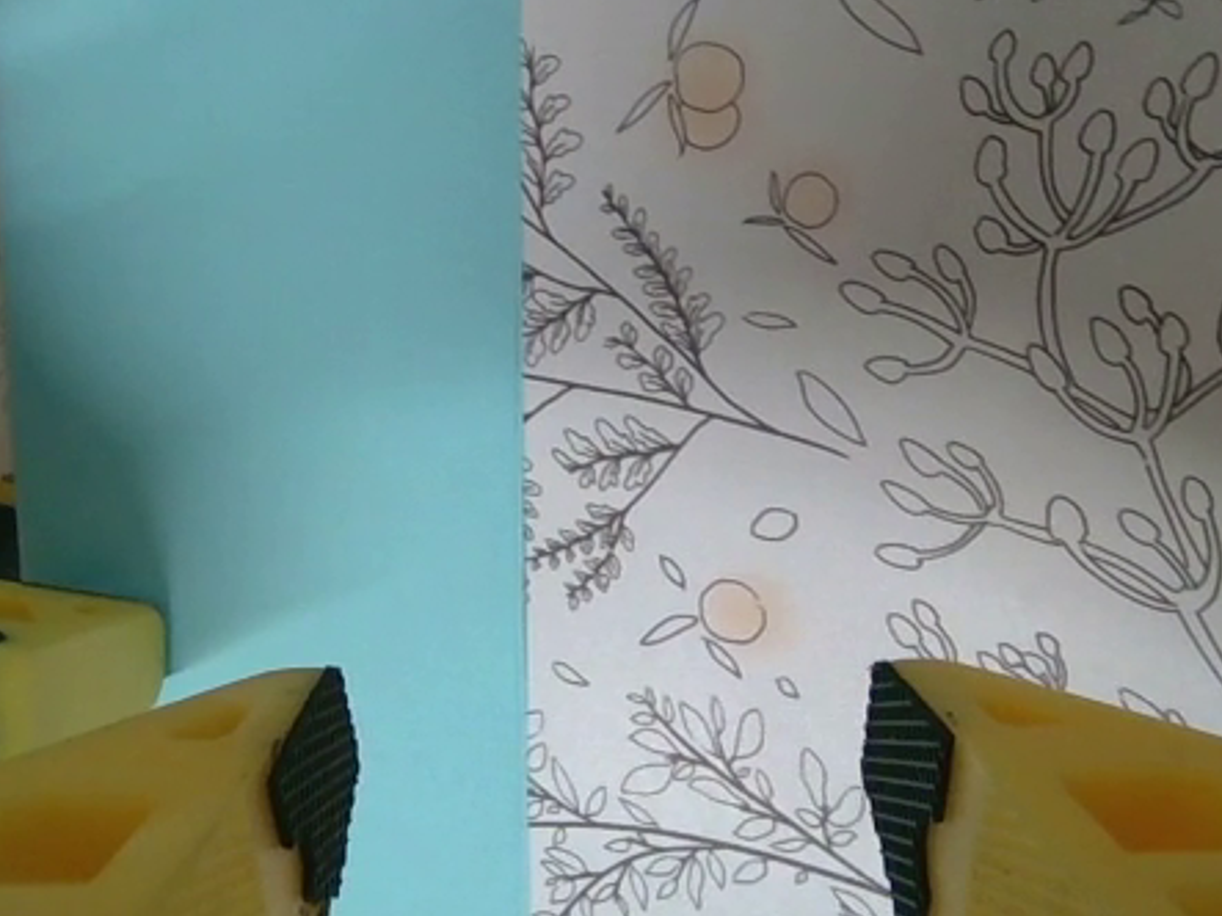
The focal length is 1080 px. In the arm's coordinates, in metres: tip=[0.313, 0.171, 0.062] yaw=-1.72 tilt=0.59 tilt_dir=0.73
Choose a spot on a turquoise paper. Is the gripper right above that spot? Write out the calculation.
Turquoise paper: at (263, 219)
Spot straight below the gripper: (788, 553)
Offset right in the picture ≈ -0.074 m
Offset up in the picture ≈ 0.044 m
Picture right, in the arm's axes = (cos(yaw), sin(yaw)) = (cos(-1.72), sin(-1.72)) = (-0.149, -0.989)
Picture up, in the arm's axes = (-sin(yaw), cos(yaw)) = (0.989, -0.149)
Move = offset right * picture right + offset up * picture up = -0.074 * (-0.149, -0.989) + 0.044 * (0.989, -0.149) = (0.055, 0.067) m
Goal = tip + move = (0.313, 0.171) + (0.055, 0.067) = (0.368, 0.238) m
Length of the move = sqrt(0.055^2 + 0.067^2) = 0.087 m
Lined up (within 0.02 m)? 0.087 >= 0.02, so no
